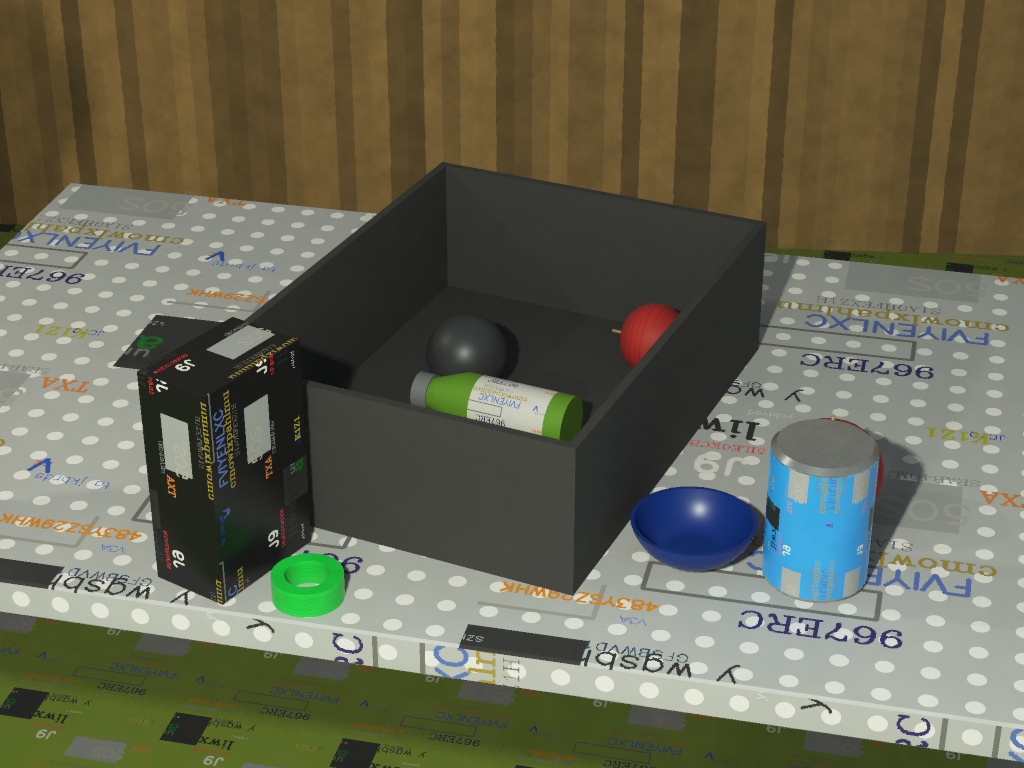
Question: Give the depth of the point at x=166, y=573 relative to the camera. Measure in m.
Answer: 1.44

Question: Give me the depth of the box at x=226, y=457. Measure in m.
Answer: 1.37

Question: Tell me if the can at x=819, y=510 is beyond 3 m from the camera. (Y/N)
Answer: N

Question: what's the real distance the box at x=226, y=457 to the bottle at x=500, y=403
Measure in m.
Answer: 0.28

Question: If I'm looking through this camera, how far away is the bottle at x=500, y=403, in m?
Answer: 1.58

Question: Which is nearest the camera out of the point at x=311, y=685 and the point at x=793, y=188?
Answer: point at x=311, y=685

